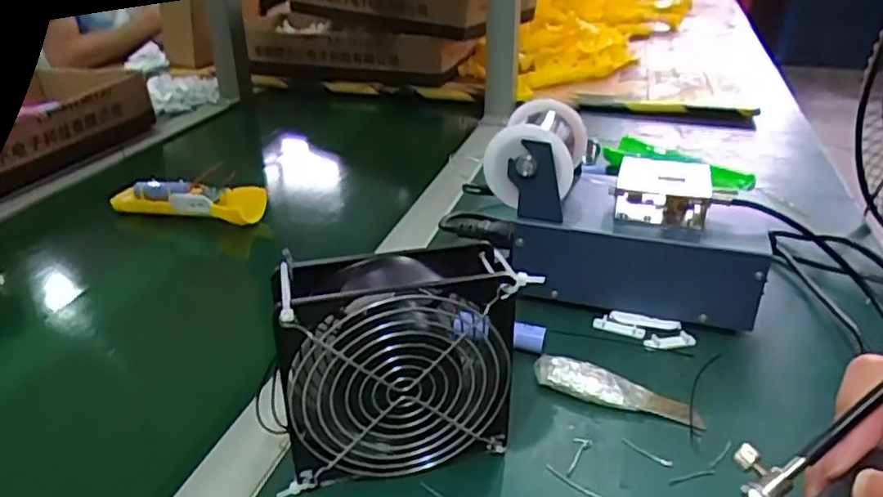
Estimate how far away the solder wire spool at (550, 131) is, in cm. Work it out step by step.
Edge pixels: (516, 108), (516, 209)
Real size ≈ 8.0 cm
Apparent size = 209 - 108 = 101 px
Focal length ≈ 640 px
Distance = focal length * real size / apparent size = 640 * 8.0 / 101 = 50.7 cm
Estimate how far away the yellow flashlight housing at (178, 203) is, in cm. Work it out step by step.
Edge pixels: (110, 198), (266, 208)
Real size ≈ 16.4 cm
Apparent size = sqrt((266 - 110)^2 + (208 - 198)^2) = 156 px
Distance = focal length * real size / apparent size = 640 * 16.4 / 156 = 67.3 cm
